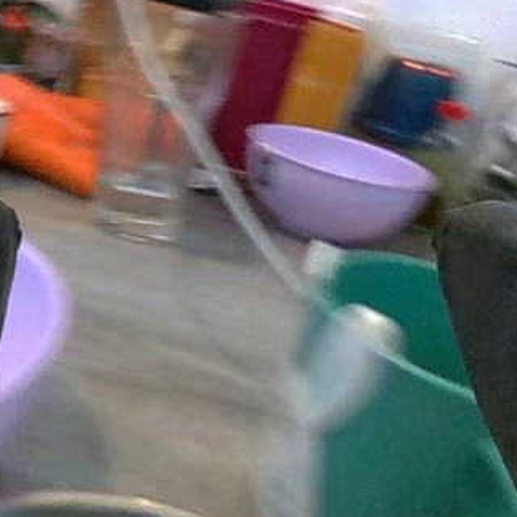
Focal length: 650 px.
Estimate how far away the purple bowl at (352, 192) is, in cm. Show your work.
Actual span: about 13.0 cm
Edge pixels: (248, 169), (421, 208)
Span in pixels = sqrt((421 - 248)^2 + (208 - 169)^2) = 177 px
Distance from the camera = focal length * actual span / span in pixels = 650 * 13.0 / 177 = 47.7 cm
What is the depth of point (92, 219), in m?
0.447
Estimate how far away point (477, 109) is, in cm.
56.6
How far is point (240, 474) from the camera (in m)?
0.240
